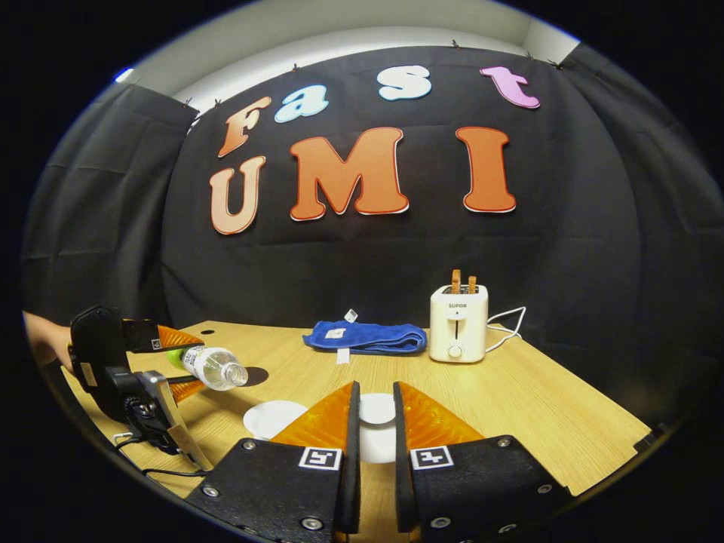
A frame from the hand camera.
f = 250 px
**Question:** How far away from the viewer does the point at column 576, row 250 sit? Roughly is fine.
**Answer:** 462 mm

**Question:** Distance of the point at column 382, row 118 relative to the point at column 576, row 250? Roughly is fine.
**Answer:** 726 mm

**Question:** Which is farther from the spot the photo was taken from, the point at column 288, row 152 or the point at column 382, row 118?
**Answer:** The point at column 288, row 152

**Question:** Can you tell if the point at column 545, row 415 is more than 80 mm away from the camera?
**Answer:** Yes

**Question:** is the camera less than 100 mm away from the point at column 519, row 424
**Answer:** No

**Question:** If I drew a straight line from the point at column 288, row 152 to the point at column 545, row 415, how long would it be? Roughly is fine.
**Answer:** 987 mm

